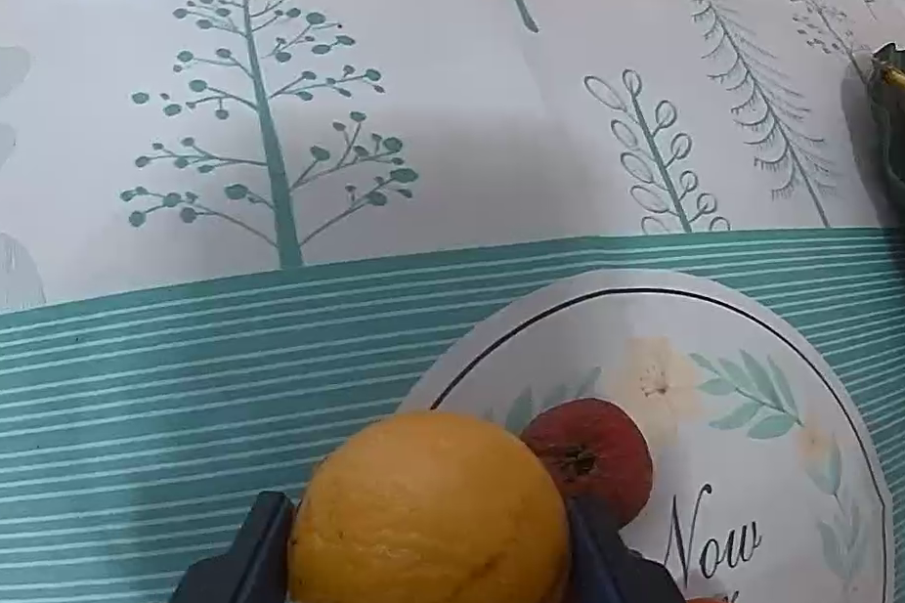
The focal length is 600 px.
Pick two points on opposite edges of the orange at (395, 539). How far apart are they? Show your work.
True size: about 5.0 cm
Endpoints: (295, 520), (568, 572)
Apparent size = sqrt((568 - 295)^2 + (572 - 520)^2) = 278 px
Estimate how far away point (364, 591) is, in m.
0.094
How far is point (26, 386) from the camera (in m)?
0.131
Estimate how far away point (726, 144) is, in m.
0.200
